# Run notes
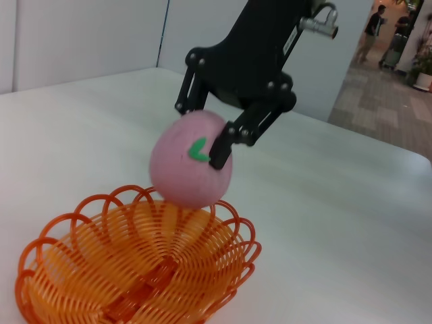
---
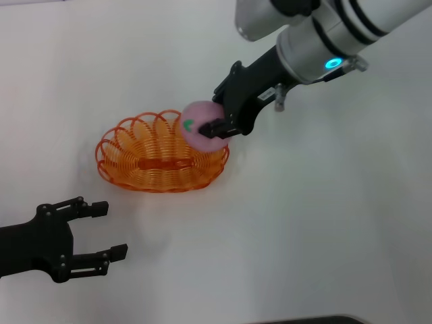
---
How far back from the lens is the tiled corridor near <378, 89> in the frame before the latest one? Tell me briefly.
About 427.8 cm.
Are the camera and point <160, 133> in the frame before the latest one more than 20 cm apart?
Yes
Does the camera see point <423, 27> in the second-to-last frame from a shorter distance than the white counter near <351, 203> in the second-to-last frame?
No
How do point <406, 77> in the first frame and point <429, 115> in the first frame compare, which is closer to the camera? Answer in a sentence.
Point <429, 115> in the first frame is closest.
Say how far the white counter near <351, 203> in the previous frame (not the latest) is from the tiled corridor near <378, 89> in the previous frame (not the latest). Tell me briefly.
Straight line: 417.7 cm.
